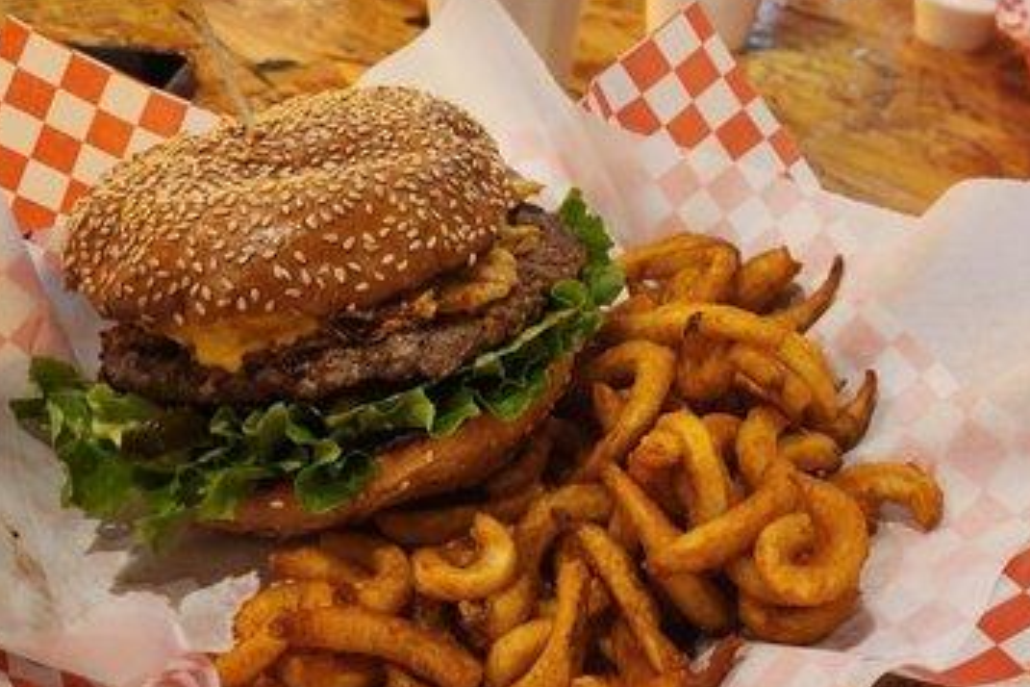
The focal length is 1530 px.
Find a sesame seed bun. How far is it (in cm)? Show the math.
Position in the image: (289, 215)
Edges: (64, 261), (503, 168)
Size in the image = sqrt((503 - 64)^2 + (261 - 168)^2) = 449 px
Actual size ≈ 11.1 cm
Distance = focal length * actual size / size in the image = 1530 * 11.1 / 449 = 37.8 cm
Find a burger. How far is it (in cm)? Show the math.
Position in the image: (313, 318)
Edges: (18, 417), (601, 226)
Size in the image = sqrt((601 - 18)^2 + (417 - 226)^2) = 613 px
Actual size ≈ 15.0 cm
Distance = focal length * actual size / size in the image = 1530 * 15.0 / 613 = 37.4 cm
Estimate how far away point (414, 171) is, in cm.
38.8
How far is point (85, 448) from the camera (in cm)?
36.5
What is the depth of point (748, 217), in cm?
46.7
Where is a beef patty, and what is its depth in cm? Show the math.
Position in the image: (350, 344)
Edges: (102, 379), (581, 264)
Size in the image = sqrt((581 - 102)^2 + (379 - 264)^2) = 493 px
Actual size ≈ 12.1 cm
Distance = focal length * actual size / size in the image = 1530 * 12.1 / 493 = 37.6 cm
